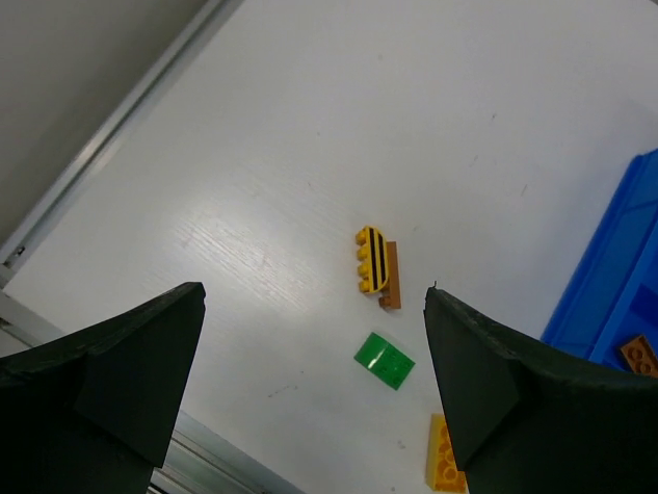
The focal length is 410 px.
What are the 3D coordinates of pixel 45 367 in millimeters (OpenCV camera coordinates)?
(-51, 22, 72)

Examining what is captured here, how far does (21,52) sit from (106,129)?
0.097 m

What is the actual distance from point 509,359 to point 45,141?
0.455 meters

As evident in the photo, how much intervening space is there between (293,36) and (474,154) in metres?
0.233

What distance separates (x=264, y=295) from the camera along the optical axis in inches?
15.46

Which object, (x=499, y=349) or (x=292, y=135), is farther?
(x=292, y=135)

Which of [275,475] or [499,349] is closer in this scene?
[499,349]

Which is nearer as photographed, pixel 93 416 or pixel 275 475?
pixel 93 416

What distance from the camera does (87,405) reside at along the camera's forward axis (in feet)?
0.260

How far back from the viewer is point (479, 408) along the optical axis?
0.096m

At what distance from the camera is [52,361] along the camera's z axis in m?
0.076

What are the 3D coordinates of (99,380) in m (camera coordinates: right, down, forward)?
(-0.047, 0.027, 0.083)

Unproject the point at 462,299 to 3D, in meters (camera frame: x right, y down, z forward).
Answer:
(0.136, 0.053, 0.416)

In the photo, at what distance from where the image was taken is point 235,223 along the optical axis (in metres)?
0.400

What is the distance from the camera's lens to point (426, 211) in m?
0.426

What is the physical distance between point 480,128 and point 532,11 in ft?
0.557

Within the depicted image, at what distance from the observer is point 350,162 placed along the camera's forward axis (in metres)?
0.424

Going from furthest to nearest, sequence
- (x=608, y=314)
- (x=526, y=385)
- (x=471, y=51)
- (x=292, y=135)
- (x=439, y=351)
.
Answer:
(x=471, y=51), (x=292, y=135), (x=608, y=314), (x=439, y=351), (x=526, y=385)

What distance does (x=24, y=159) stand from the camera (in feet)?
1.242

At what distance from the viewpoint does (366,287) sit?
0.382 meters

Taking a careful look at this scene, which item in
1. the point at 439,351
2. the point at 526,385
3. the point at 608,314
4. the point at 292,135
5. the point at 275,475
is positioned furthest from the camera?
the point at 292,135

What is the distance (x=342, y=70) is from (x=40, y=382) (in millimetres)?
435

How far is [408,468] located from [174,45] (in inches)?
19.55
